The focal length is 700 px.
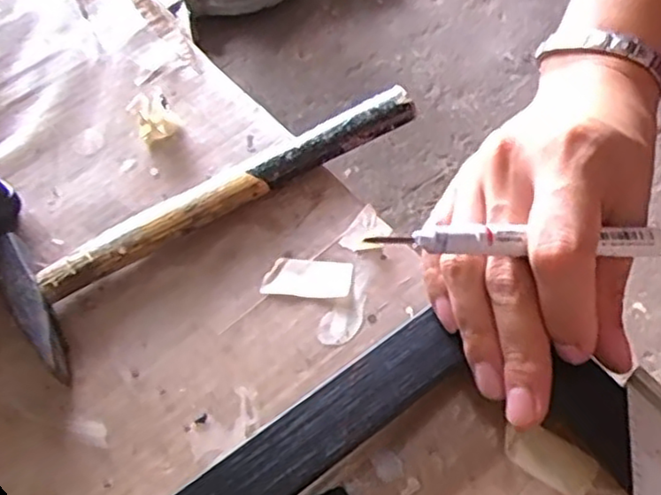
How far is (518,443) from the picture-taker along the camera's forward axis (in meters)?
0.261

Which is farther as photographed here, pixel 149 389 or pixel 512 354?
pixel 149 389

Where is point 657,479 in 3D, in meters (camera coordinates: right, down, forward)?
(0.110, 0.078, 0.230)

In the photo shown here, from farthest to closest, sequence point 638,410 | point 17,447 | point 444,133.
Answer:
point 444,133
point 17,447
point 638,410

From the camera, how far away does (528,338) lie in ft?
0.796

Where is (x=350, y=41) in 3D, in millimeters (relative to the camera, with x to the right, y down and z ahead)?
(44, -440, 1489)

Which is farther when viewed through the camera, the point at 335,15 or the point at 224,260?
the point at 335,15

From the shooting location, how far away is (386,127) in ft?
1.105

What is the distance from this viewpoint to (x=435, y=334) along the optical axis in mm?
269

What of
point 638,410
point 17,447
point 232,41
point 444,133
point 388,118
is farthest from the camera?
point 232,41

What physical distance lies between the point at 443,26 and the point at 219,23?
474 mm

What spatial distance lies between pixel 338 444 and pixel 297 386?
4.5 cm

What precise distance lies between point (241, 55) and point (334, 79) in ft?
0.667

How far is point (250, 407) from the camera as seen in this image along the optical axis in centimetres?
28.6

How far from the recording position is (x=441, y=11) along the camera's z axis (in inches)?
57.93

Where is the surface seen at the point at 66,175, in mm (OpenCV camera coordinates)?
(-133, -37, 362)

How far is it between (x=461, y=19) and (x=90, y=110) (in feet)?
4.025

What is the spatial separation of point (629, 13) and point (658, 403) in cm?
16.6

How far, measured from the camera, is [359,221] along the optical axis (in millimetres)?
321

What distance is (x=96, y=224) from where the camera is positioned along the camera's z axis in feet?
1.132

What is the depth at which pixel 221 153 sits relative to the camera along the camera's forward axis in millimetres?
356

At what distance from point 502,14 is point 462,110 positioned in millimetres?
282

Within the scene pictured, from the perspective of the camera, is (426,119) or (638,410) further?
(426,119)
